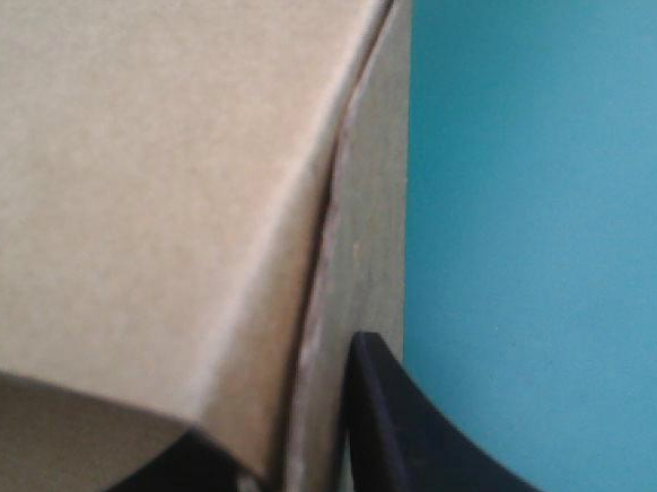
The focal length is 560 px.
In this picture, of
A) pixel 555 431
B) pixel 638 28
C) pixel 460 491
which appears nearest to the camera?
pixel 460 491

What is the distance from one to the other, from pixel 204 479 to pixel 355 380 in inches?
1.73

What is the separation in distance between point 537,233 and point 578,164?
4.3 cm

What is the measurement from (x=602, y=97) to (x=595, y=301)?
0.113 meters

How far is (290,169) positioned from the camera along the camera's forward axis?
8.4 centimetres

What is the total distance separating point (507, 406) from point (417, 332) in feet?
0.157

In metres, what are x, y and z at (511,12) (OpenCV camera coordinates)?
(0.108, -0.138, 0.329)

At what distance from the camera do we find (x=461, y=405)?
23.9 centimetres

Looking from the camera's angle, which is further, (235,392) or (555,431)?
(555,431)

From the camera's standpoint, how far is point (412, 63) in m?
0.330

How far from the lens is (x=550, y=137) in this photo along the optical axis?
286mm

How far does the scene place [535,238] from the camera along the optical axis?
0.264 metres

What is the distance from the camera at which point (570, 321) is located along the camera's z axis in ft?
0.802

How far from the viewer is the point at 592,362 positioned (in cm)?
23.5

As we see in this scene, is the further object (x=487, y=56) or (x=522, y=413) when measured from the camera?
(x=487, y=56)

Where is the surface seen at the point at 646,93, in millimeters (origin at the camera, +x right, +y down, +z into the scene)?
(160, -77, 285)

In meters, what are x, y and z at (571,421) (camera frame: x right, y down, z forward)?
(0.096, 0.069, 0.228)

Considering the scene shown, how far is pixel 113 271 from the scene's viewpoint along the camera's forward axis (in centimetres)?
7.4

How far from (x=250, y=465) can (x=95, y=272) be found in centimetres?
3.2

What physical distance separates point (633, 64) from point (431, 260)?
151 mm

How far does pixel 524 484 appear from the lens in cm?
7.0

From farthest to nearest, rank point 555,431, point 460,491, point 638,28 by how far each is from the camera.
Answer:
point 638,28
point 555,431
point 460,491

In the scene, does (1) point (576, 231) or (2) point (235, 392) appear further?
(1) point (576, 231)
